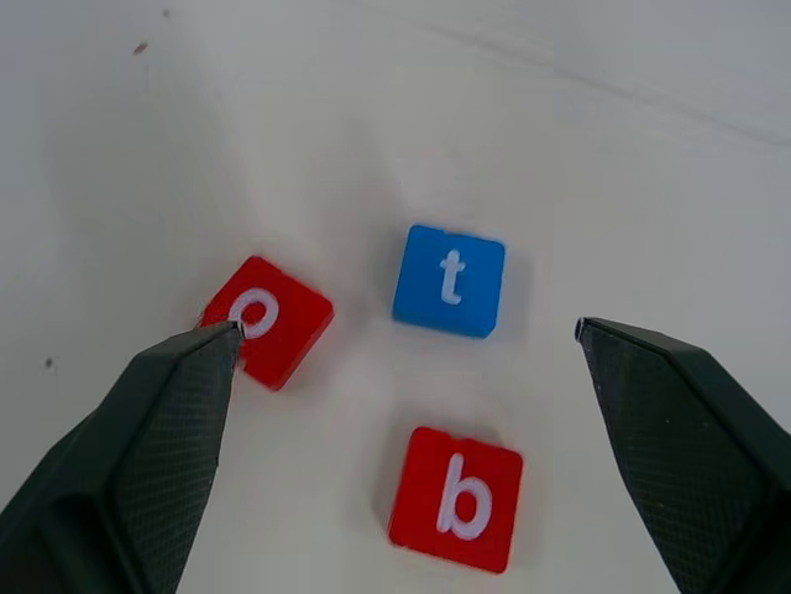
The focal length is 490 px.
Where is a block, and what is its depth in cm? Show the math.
Position in the image: (284, 316)
Edges: (222, 287), (307, 351)
Apparent size = sqrt((307 - 222)^2 + (351 - 287)^2) = 106 px
Physical size ≈ 3.3 cm
Distance = focal length * physical size / apparent size = 490 * 3.3 / 106 = 15.3 cm
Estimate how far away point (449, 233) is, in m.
0.160
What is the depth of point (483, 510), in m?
0.127
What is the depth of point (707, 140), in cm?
20.6
